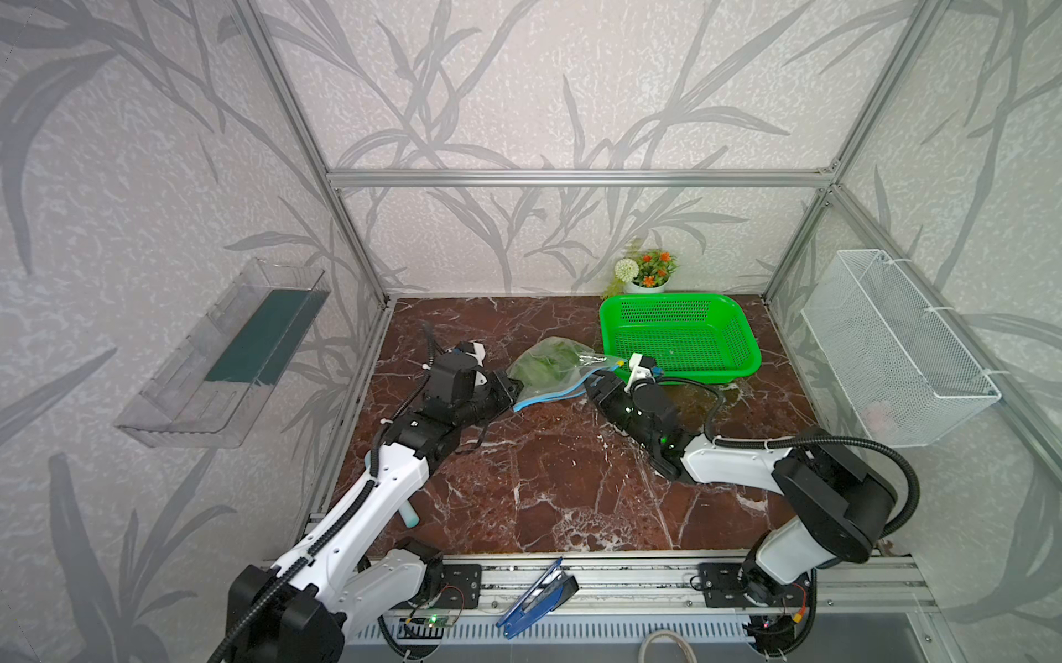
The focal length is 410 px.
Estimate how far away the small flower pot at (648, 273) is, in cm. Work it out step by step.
Physical size ≈ 11.8 cm
Edges: (641, 252), (654, 294)
Size in the image = √((654 − 641)² + (294 − 252)²) = 44 px
Distance = focal length × physical size / size in the image = 410 × 11.8 / 44 = 110.0 cm
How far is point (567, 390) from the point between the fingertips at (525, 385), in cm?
8.3
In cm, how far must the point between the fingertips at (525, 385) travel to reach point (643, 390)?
23.2
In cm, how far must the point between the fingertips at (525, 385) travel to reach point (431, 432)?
25.9
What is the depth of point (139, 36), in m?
0.556
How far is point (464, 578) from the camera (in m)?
0.756
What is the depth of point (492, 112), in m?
0.867
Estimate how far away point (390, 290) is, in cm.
125.1
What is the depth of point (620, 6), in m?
0.732
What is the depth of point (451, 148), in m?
0.923
